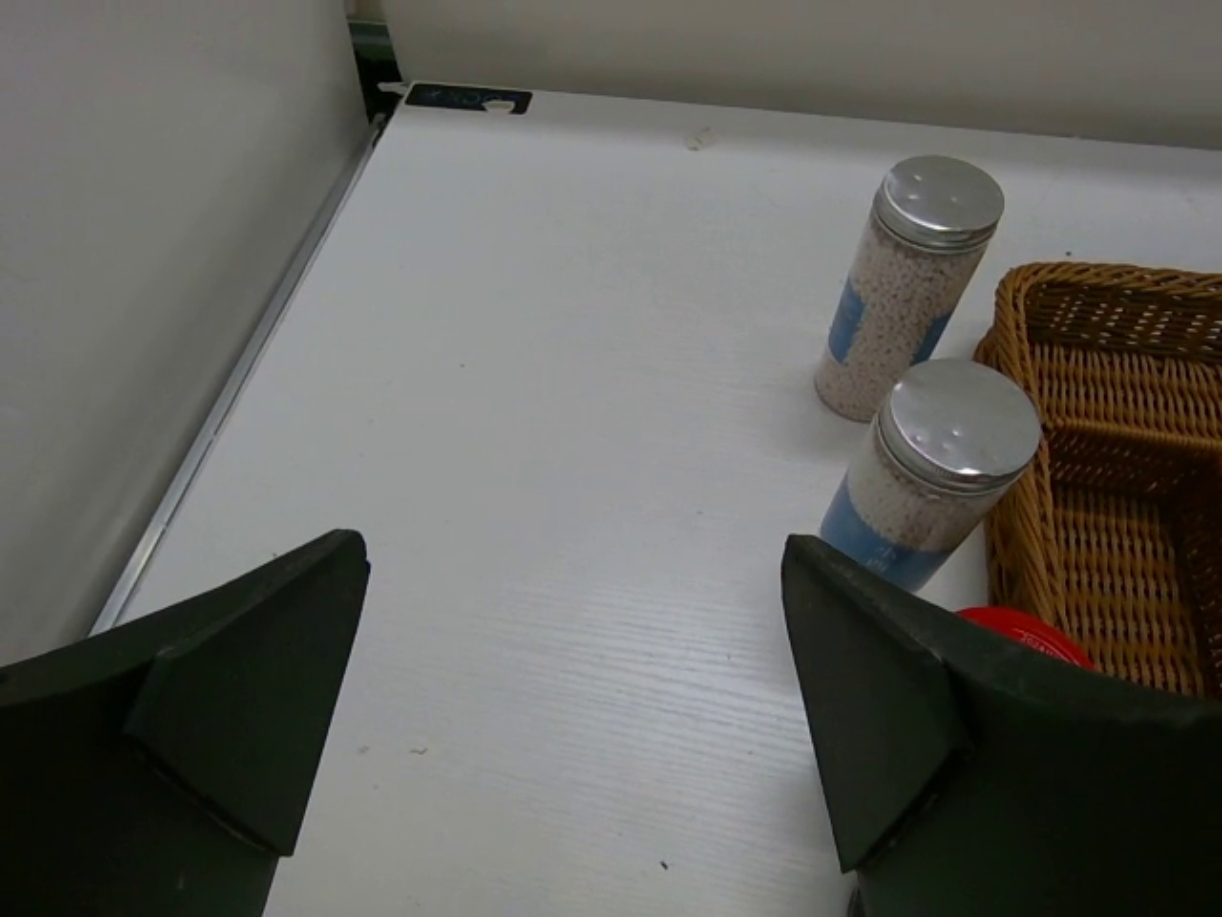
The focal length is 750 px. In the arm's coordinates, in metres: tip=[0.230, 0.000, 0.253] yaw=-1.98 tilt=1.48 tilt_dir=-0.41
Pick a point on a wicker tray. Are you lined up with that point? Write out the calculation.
Wicker tray: at (1104, 539)
Where the gripper would land, going straight down: (581, 790)
Gap right in the picture ≈ 0.286 m
Gap up in the picture ≈ 0.128 m
Picture right, in the arm's axes = (cos(yaw), sin(yaw)) = (cos(-1.98), sin(-1.98)) = (-0.398, -0.917)
Picture up, in the arm's axes = (-sin(yaw), cos(yaw)) = (0.917, -0.398)
Move = gap right × picture right + gap up × picture up = 0.286 × (-0.398, -0.917) + 0.128 × (0.917, -0.398) = (0.004, -0.313) m
Goal = tip + move = (0.230, 0.000) + (0.004, -0.313) = (0.234, -0.313) m
Distance to move = √(0.004² + (-0.313)²) = 0.313 m
Lined up (within 0.02 m)? 0.313 ≥ 0.02, so no
